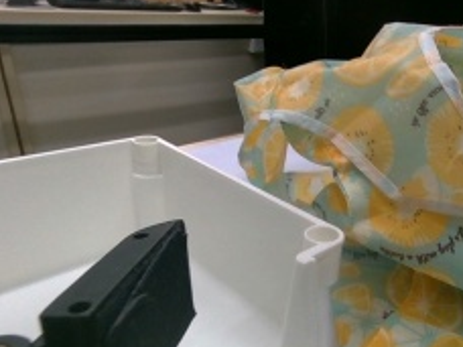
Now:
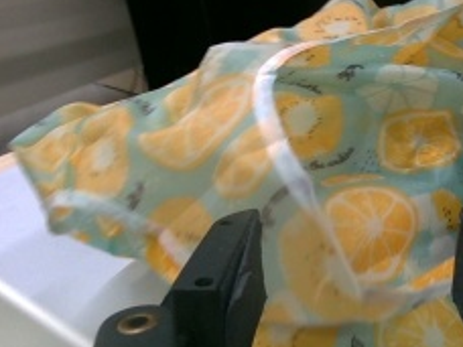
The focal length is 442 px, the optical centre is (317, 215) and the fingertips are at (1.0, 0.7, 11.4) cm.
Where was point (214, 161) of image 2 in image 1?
[389, 76]
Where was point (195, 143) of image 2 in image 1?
[377, 66]
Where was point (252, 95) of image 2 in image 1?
[418, 42]
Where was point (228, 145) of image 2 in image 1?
[401, 65]
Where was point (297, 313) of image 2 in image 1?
[431, 184]
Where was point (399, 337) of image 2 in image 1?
out of view
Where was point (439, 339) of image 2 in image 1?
out of view
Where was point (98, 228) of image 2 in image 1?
[286, 135]
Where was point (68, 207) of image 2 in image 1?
[269, 120]
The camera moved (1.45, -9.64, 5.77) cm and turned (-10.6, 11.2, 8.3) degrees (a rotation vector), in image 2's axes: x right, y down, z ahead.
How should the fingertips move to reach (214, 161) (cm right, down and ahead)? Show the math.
Match in image 1: (389, 76)
Lens distortion: small
Corrected for the turn = (389, 76) rotated by (10.6, -11.2, -8.3) degrees = (276, -22)
Parallax in y = -22 - 161 = -183 px
Pixels from centre = -22 - 215 = -237 px
Depth = (focal length * move down - pixels from centre * move ahead) / parallax = (442 * (-9.64) - (-237) * 5.77) / (-183) = (-4260.88 - (-1367.49)) / (-183) = -2893.39 / (-183) = 15.8 cm
Right of the camera = (x - centre x) * depth / focal length = (214 - 317) * 15.8 / 442 = -3.7 cm
Down from the camera = (y - centre y) * depth / focal length = (161 - 215) * 15.8 / 442 = -1.9 cm
Offset = (right, down, depth) - fingertips = (-3.7, -1.9, 15.8) - (1.0, 0.7, 11.4) = (-4.7, -2.6, 4.4) cm
Would the fingertips close on that exact spot? no
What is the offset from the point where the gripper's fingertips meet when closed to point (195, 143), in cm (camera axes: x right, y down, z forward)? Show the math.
Match in image 1: (377, 66)
Lens distortion: small
Corrected for the turn = (377, 66) rotated by (10.6, -11.2, -8.3) degrees = (261, -33)
Parallax in y = -33 - 143 = -176 px
Pixels from centre = -33 - 215 = -248 px
Depth = (focal length * move down - pixels from centre * move ahead) / parallax = (442 * (-9.64) - (-248) * 5.77) / (-176) = (-4260.88 - (-1430.96)) / (-176) = -2829.92 / (-176) = 16.1 cm
Right of the camera = (x - centre x) * depth / focal length = (195 - 317) * 16.1 / 442 = -4.4 cm
Down from the camera = (y - centre y) * depth / focal length = (143 - 215) * 16.1 / 442 = -2.6 cm
Offset = (right, down, depth) - fingertips = (-4.4, -2.6, 16.1) - (1.0, 0.7, 11.4) = (-5.4, -3.3, 4.7) cm
Would the fingertips close on that exact spot? no
